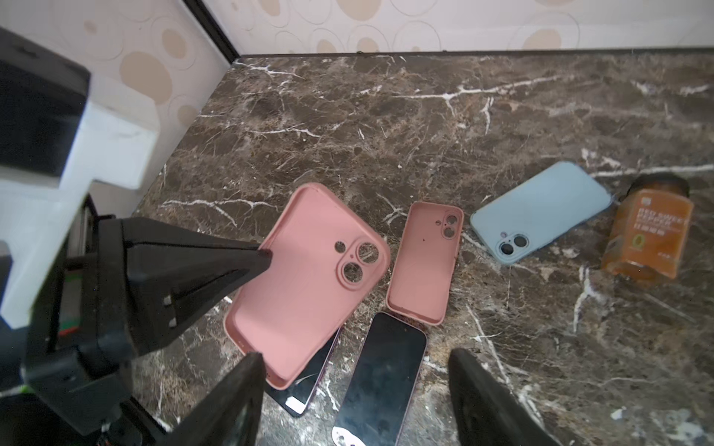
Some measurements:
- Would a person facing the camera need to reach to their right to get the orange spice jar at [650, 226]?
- No
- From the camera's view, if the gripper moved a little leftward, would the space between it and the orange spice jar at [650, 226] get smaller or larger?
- Larger
